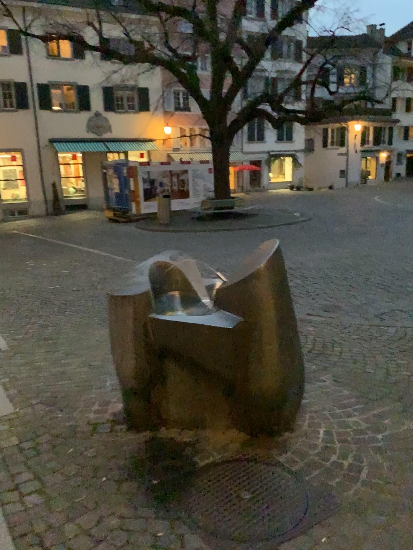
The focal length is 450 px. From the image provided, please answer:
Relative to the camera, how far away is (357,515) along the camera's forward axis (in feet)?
6.80

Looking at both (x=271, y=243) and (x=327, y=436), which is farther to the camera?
(x=327, y=436)

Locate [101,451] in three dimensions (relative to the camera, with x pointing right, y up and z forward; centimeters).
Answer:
(-60, -105, 260)

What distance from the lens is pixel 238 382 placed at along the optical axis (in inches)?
103

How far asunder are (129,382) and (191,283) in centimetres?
78

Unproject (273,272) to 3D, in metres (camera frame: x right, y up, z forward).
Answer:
(0.39, -0.02, 2.59)

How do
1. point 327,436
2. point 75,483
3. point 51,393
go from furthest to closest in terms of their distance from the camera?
1. point 51,393
2. point 327,436
3. point 75,483

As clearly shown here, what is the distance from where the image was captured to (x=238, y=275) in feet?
8.82

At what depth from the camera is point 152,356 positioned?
109 inches

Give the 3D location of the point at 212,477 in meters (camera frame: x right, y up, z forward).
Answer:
(0.04, -1.10, 2.39)

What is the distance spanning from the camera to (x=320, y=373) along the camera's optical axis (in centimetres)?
373

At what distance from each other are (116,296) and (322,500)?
1549 mm

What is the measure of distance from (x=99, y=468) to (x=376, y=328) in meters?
3.48

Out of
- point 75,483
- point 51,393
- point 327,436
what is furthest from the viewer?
point 51,393

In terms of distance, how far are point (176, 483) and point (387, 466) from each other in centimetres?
114

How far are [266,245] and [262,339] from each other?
0.53 metres

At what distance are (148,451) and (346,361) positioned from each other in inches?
83.8

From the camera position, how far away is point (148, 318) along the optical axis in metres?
2.71

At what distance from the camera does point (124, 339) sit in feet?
8.92

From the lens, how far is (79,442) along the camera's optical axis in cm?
269

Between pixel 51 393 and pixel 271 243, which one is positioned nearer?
pixel 271 243

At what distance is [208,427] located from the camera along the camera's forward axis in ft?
9.26
